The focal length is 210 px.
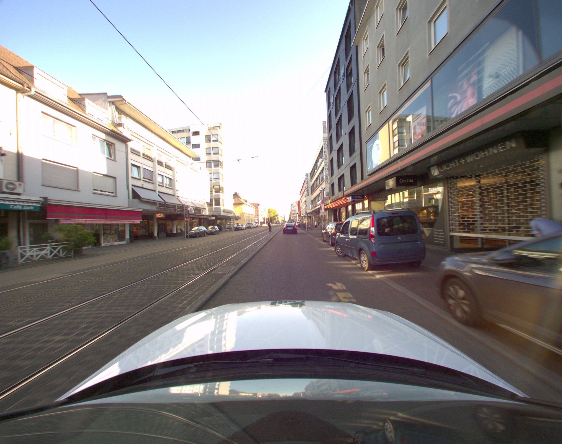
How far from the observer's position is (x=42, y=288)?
5400mm

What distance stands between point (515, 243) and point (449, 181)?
24.4ft

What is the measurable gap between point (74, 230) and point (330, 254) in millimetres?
14970

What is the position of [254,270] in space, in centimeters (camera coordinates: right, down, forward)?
(-100, 158, 685)

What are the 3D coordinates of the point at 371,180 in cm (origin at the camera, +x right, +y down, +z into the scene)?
(486, -223, 1186)

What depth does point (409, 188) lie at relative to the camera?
36.4ft

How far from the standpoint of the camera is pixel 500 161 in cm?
651

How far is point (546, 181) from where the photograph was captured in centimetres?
522

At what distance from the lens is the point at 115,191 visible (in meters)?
20.2

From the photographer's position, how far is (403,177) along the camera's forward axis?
9782 mm

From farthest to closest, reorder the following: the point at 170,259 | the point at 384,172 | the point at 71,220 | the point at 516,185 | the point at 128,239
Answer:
the point at 128,239 > the point at 71,220 > the point at 384,172 > the point at 170,259 > the point at 516,185

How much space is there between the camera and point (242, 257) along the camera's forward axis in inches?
344

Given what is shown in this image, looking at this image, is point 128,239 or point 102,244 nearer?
point 102,244

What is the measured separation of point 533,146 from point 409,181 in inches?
176

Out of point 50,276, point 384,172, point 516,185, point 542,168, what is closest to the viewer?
point 542,168

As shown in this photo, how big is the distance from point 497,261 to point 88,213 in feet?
71.6

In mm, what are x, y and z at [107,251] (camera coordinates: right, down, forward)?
(-12888, 2200, 15295)

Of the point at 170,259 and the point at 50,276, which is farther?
the point at 170,259

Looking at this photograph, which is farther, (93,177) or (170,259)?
(93,177)

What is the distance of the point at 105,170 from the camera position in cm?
1914

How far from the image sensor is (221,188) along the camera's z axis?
54.5m

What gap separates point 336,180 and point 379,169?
44.6 ft

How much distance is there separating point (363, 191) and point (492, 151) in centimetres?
1080
